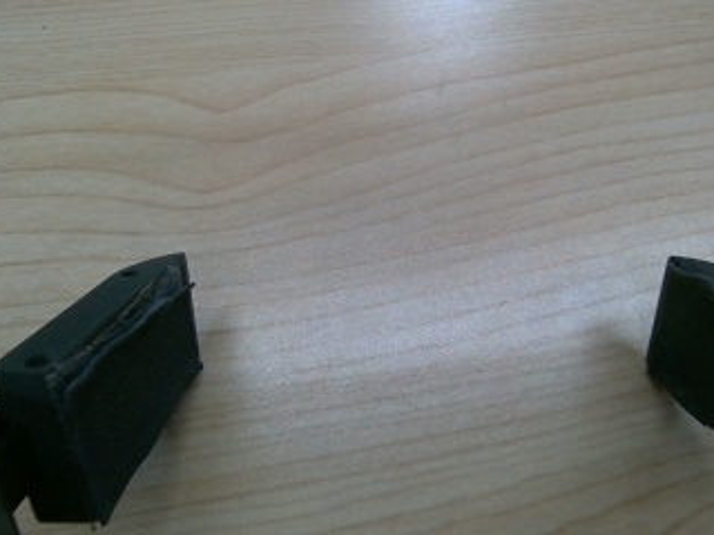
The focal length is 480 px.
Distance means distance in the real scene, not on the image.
* **measured distance point column 612, row 337 to point column 474, row 299:** 3.5 cm.
* **measured distance point column 701, row 121 to point column 516, row 422:** 11.1 cm.
* **measured distance point column 320, row 495 to point column 592, row 210:** 10.2 cm.
* **point column 516, row 422 distance to camera:** 10.9 cm.
